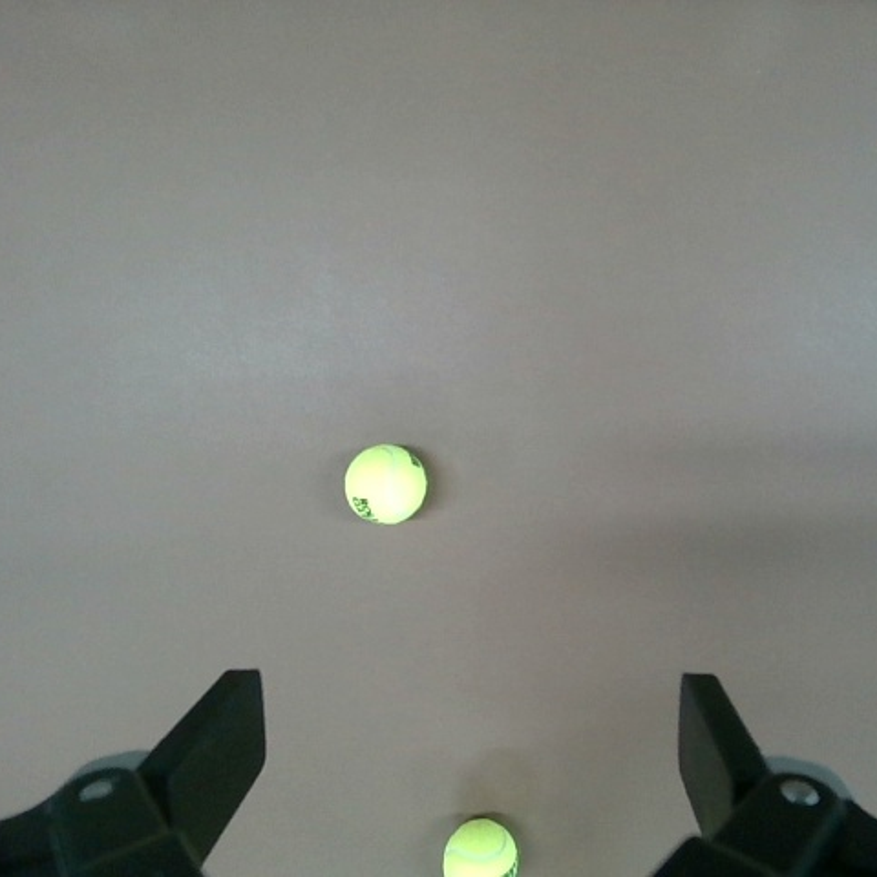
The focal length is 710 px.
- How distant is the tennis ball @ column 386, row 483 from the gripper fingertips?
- Approximately 16.9 inches
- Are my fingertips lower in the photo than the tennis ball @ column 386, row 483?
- Yes
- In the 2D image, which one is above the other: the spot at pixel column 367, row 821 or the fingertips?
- The fingertips
